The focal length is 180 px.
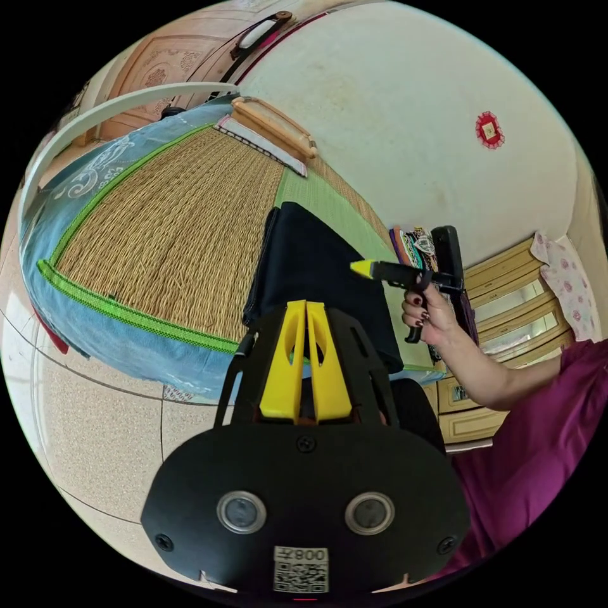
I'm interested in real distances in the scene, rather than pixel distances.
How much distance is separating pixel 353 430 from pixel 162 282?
30.4 cm

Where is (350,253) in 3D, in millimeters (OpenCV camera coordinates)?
(128, -167, 500)

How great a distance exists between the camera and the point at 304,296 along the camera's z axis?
331 mm

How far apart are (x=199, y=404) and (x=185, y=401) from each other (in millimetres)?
77

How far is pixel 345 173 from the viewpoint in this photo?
1.15 meters

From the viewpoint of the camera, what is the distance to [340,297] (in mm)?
415

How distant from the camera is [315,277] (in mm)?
370

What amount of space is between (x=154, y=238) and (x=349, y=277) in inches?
17.87

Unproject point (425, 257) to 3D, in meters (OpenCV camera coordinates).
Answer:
(1.025, -0.453, 1.302)

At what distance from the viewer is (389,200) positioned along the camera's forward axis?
132.8 centimetres

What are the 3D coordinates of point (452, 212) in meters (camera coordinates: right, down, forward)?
(1.477, -0.989, 1.282)

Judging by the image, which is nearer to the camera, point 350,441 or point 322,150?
point 350,441

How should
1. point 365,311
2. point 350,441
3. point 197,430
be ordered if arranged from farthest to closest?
1. point 197,430
2. point 365,311
3. point 350,441

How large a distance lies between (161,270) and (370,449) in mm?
325

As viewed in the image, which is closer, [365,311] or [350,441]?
[350,441]

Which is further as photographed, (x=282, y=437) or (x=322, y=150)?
(x=322, y=150)

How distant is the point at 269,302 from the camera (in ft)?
0.93

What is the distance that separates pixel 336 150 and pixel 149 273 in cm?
142.9

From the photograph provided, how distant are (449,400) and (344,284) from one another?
2.65m

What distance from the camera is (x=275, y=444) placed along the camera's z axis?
47 millimetres

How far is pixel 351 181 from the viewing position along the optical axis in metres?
1.21

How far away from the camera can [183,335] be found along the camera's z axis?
0.726ft

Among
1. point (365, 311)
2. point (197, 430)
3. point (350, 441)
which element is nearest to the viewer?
point (350, 441)
